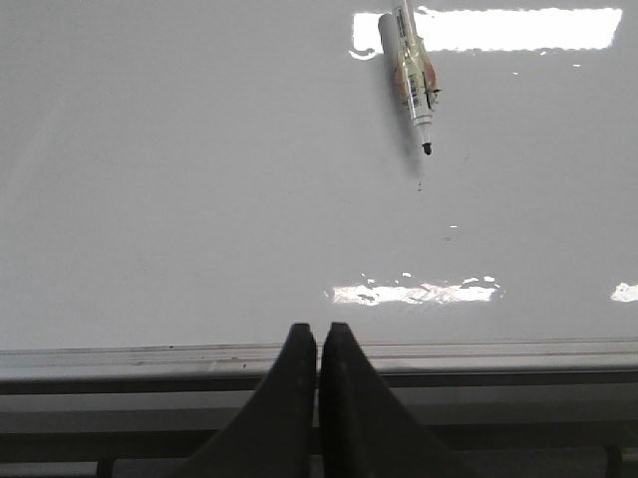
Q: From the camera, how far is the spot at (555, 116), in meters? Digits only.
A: 0.363
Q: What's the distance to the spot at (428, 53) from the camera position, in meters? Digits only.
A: 0.372
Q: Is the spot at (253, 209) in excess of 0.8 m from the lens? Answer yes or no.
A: no
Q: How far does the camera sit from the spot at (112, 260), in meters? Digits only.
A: 0.327
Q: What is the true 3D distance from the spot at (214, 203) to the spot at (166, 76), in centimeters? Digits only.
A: 10.2
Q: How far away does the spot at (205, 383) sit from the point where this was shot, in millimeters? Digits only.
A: 312
